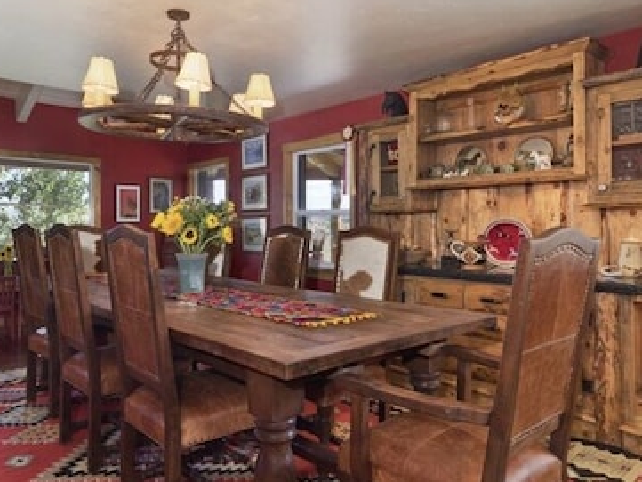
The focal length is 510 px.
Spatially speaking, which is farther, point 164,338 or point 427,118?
point 427,118

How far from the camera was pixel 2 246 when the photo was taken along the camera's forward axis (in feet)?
17.2

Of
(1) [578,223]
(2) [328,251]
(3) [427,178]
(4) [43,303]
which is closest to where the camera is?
(4) [43,303]

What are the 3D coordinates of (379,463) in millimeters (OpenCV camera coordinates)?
(160, 627, 1478)

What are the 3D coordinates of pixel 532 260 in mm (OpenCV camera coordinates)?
(477, 42, 1192)

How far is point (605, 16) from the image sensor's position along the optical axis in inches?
116

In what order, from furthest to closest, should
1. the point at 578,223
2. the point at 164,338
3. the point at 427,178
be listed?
the point at 427,178
the point at 578,223
the point at 164,338

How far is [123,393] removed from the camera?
6.36ft

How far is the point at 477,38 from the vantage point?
3.28 m

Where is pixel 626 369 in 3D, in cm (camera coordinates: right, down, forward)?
(153, 64, 270)

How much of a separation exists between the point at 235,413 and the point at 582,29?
9.78ft

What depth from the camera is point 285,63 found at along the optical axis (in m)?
3.67

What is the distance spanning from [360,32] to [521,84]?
3.87 feet

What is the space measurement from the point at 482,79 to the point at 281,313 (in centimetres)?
224

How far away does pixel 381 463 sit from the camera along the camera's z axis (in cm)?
147

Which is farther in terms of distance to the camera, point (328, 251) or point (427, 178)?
point (328, 251)

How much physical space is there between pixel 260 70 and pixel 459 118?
1.57m

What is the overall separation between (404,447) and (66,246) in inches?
66.7

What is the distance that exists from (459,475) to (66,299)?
191 centimetres

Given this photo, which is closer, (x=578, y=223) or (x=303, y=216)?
(x=578, y=223)

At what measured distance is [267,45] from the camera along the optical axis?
3.30m

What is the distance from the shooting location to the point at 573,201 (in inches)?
130

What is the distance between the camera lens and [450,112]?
392 cm
